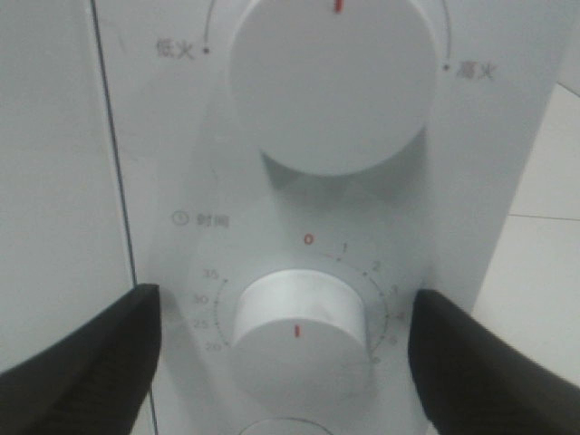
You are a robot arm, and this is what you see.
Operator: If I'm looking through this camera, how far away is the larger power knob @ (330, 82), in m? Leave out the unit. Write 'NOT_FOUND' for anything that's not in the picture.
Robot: 0.076
